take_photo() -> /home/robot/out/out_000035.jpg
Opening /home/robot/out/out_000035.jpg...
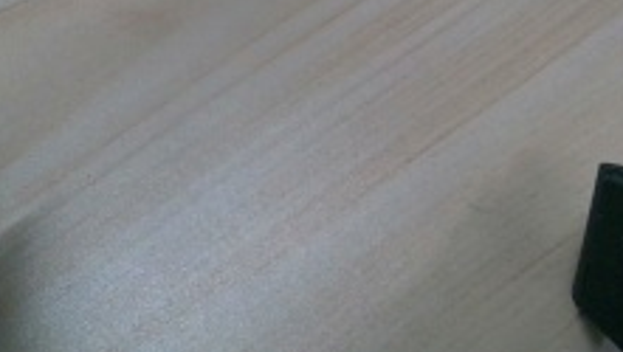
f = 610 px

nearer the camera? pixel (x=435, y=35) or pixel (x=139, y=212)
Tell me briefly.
Pixel (x=139, y=212), it seems.
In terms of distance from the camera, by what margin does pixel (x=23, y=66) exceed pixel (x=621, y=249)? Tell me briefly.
Around 1.2 inches, I think.
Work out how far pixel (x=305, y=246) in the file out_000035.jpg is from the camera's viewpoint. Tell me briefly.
Roughly 4.3 inches from the viewpoint.
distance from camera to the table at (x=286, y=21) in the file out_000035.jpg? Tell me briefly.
Maybe 5.1 inches.
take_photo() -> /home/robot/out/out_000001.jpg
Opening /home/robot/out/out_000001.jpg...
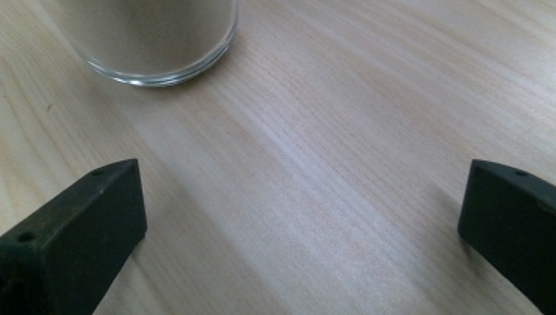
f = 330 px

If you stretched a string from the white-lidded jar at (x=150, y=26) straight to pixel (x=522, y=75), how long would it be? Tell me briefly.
I'd say 5.8 inches.
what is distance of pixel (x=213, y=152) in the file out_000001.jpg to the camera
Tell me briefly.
Around 4.6 inches.
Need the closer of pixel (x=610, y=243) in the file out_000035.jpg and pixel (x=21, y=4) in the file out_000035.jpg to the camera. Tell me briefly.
Pixel (x=610, y=243) in the file out_000035.jpg is the nearer one.
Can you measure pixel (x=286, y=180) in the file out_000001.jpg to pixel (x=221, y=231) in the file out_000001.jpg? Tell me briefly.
1.1 inches or so.
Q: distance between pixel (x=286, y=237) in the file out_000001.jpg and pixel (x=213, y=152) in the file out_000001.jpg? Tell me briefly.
They're about 1.6 inches apart.
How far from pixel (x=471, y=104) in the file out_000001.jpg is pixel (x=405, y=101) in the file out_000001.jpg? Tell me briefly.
Close to 1.0 inches.
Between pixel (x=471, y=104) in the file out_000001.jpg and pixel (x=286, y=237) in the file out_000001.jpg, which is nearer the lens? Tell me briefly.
That's pixel (x=286, y=237) in the file out_000001.jpg.
